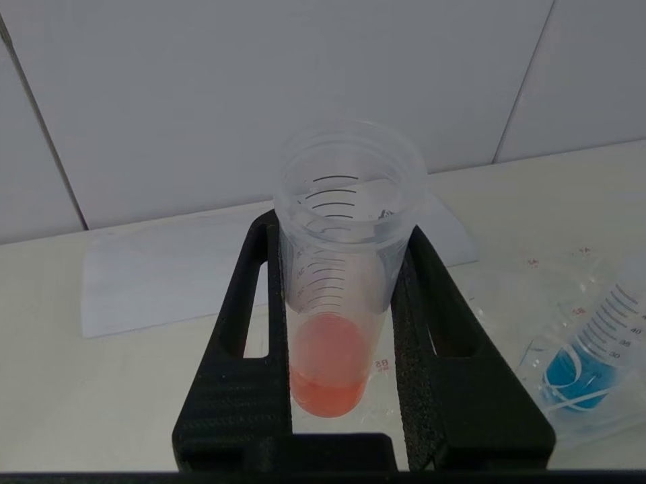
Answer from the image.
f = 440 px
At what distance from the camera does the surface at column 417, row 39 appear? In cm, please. 34.2 centimeters
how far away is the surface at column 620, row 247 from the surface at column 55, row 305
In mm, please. 450 millimeters
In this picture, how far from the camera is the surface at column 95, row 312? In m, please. 0.292 meters
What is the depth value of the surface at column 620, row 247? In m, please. 0.377 meters
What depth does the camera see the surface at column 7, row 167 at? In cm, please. 30.2 centimeters
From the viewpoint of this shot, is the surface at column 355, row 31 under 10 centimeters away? no
